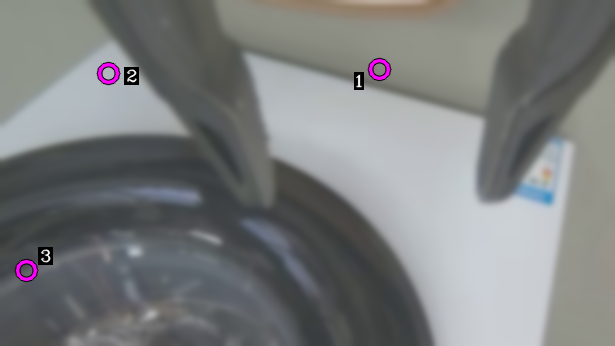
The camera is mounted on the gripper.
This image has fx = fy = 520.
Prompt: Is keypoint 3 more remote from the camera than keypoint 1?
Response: No

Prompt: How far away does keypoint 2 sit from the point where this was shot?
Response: 67.3 cm

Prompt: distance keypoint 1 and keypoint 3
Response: 43.6 cm

